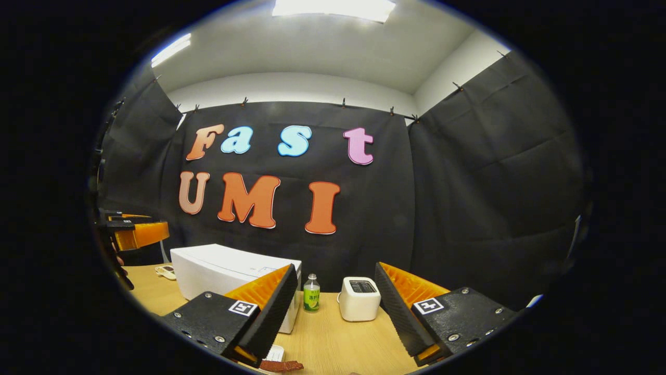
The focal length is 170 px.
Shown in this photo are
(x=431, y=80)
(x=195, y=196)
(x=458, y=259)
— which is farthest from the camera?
(x=431, y=80)

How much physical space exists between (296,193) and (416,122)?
1.05 metres

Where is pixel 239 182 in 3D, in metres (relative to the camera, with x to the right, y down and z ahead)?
(-0.525, -0.063, 0.809)

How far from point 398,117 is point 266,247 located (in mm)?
1293

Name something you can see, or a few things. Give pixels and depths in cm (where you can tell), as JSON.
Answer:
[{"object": "small white tray", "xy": [276, 354]}, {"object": "small green-labelled bottle", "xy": [311, 295], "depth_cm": 47.0}, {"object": "white toaster", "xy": [359, 299], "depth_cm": 40.3}]

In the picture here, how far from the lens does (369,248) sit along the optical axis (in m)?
0.80

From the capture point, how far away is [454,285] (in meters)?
0.48

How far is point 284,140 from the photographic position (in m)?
0.90

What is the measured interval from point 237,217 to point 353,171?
2.302 feet

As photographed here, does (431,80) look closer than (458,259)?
No

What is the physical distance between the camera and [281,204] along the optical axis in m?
0.81

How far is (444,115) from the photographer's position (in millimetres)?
761

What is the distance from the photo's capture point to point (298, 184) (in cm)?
84.2

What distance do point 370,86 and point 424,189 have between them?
1957 millimetres

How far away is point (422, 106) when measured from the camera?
1684 millimetres

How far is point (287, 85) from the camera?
1.70 m

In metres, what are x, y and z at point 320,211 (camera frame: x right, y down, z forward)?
(-0.071, 0.112, 0.823)

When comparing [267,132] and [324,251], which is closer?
[324,251]
